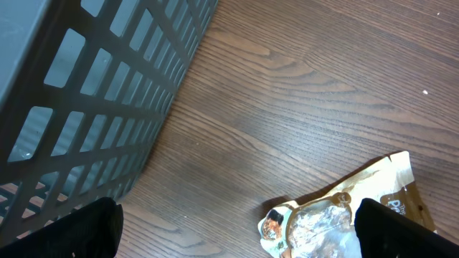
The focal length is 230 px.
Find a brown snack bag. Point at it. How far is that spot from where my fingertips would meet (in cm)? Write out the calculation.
Where the fingertips would meet: pixel (228, 211), depth ≈ 9.5 cm
Brown snack bag: pixel (308, 230), depth ≈ 30.2 cm
Ahead = object depth − fingertip depth = 30.2 − 9.5 = 20.7 cm
Right of the fingertips ≈ 10.3 cm
Down from the fingertips ≈ 9.8 cm
Straight-line distance = √(ahead² + right² + down²) = √(20.7² + 10.3² + 9.8²) = 25.1 cm
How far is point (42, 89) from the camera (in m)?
0.096
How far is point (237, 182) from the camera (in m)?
0.328
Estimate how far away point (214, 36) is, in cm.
33.7
